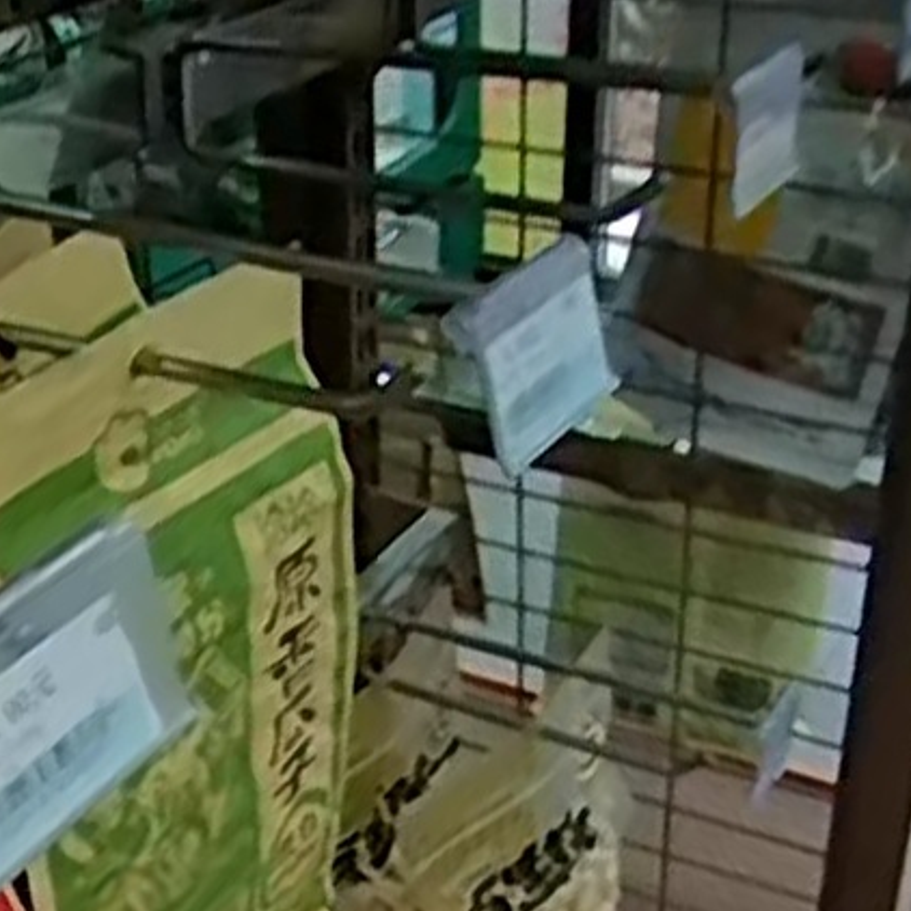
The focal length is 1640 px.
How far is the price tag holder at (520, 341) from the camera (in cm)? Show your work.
Endpoints: (575, 235), (510, 477)
Real span ~ 5.0 cm
Span in pixels = sqrt((575 - 510)**2 + (477 - 235)**2) = 251 px
Distance = focal length * real span / span in pixels = 1640 * 5.0 / 251 = 32.7 cm
